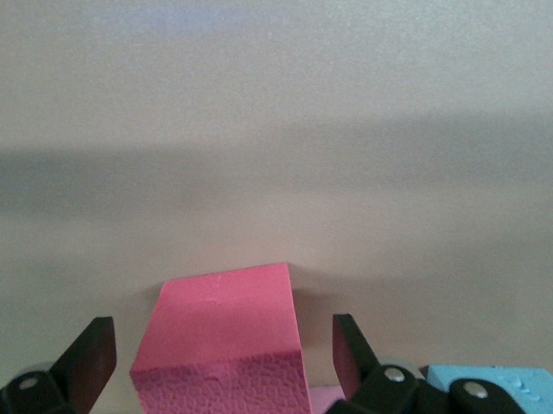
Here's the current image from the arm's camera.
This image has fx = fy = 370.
1. What planar move lines the claw up with the light blue block, no forward motion in inches?
5.7 inches right; 1.5 inches down
2. Under 0.57 inches from my fingertips to the pink foam cube at (x=221, y=352)? (yes/no)
no
